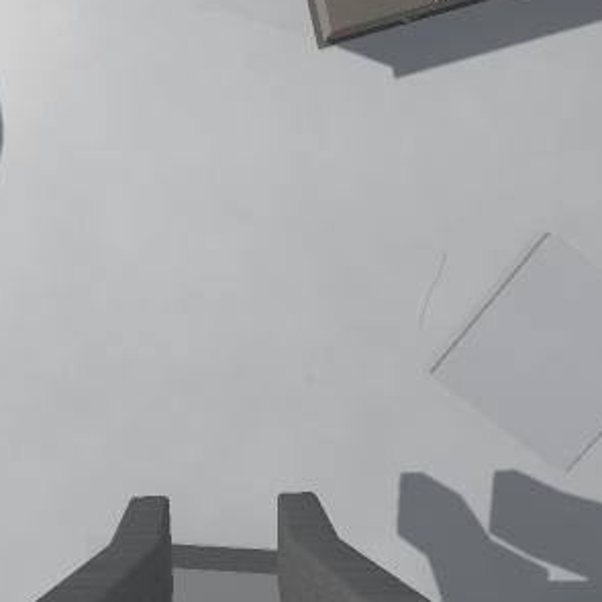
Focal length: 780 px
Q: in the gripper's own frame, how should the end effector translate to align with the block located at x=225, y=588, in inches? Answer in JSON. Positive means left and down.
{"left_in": -0.1, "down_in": 2.8}
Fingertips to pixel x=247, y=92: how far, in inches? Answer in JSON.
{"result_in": 5.6}
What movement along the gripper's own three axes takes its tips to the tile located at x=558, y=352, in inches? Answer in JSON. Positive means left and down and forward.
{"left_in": -4.2, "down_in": -0.2, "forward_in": 4.1}
